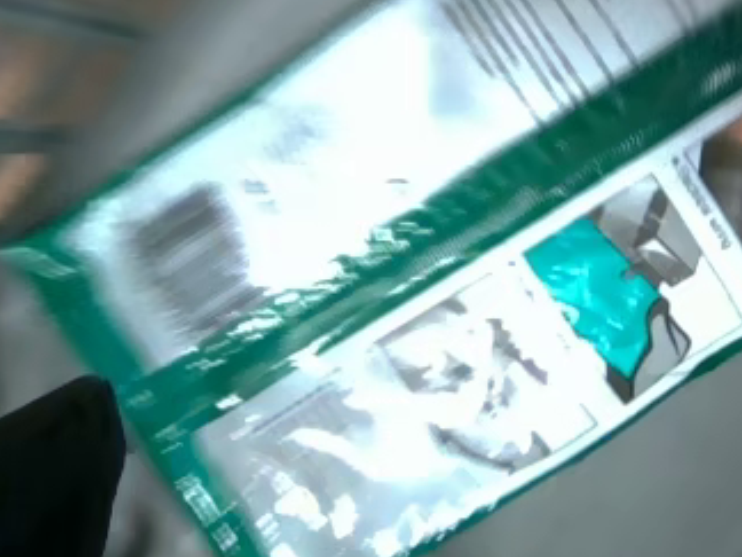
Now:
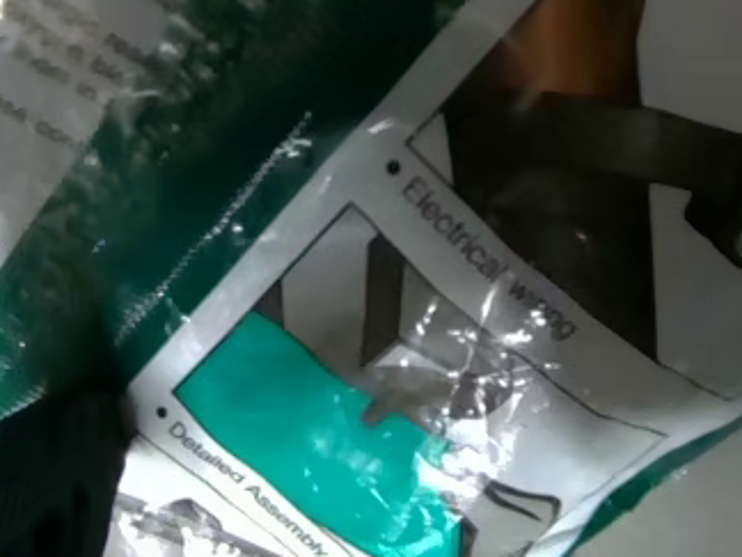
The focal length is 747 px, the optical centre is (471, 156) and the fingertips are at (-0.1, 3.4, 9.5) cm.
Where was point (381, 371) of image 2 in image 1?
[642, 251]
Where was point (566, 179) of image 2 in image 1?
out of view
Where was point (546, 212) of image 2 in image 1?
[734, 189]
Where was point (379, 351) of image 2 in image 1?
[644, 241]
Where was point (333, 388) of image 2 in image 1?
[611, 258]
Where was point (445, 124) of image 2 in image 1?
[701, 146]
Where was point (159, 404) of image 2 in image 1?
[511, 259]
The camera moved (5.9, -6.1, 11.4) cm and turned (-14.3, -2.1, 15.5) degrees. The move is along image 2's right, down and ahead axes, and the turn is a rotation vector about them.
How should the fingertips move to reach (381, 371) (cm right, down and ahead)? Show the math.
Match in image 1: (642, 251)
Lens distortion: small
Corrected for the turn = (642, 251) rotated by (14.3, 2.1, -15.5) degrees = (666, 12)
Disparity in y = 12 - 371 = -359 px
Pixels from centre = 12 - 156 = -144 px
Depth = (focal length * move down - pixels from centre * move ahead) / disparity = (747 * (-6.1) - (-144) * 11.4) / (-359) = (-4556.7 - (-1641.6)) / (-359) = -2915.1 / (-359) = 8.1 cm
Right of the camera = (x - centre x) * depth / focal length = (381 - 471) * 8.1 / 747 = -1.0 cm
Down from the camera = (y - centre y) * depth / focal length = (371 - 156) * 8.1 / 747 = 2.3 cm
Offset = (right, down, depth) - fingertips = (-1.0, 2.3, 8.1) - (-0.1, 3.4, 9.5) = (-0.9, -1.1, -1.4) cm
Between the fingers? maybe
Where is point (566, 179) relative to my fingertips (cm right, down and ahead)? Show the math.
Match in image 1: out of view, so can't triangulate
Depth by eye: about 7.8 cm
Right of the camera = (x - centre x) * depth / focal length = (566 - 471) * 7.8 / 747 = 1.0 cm
Down from the camera = (y - centre y) * depth / focal length = (179 - 156) * 7.8 / 747 = 0.2 cm
Offset = (right, down, depth) - fingertips = (1.0, 0.2, 7.8) - (-0.1, 3.4, 9.5) = (1.1, -3.2, -1.7) cm
Between the fingers? no
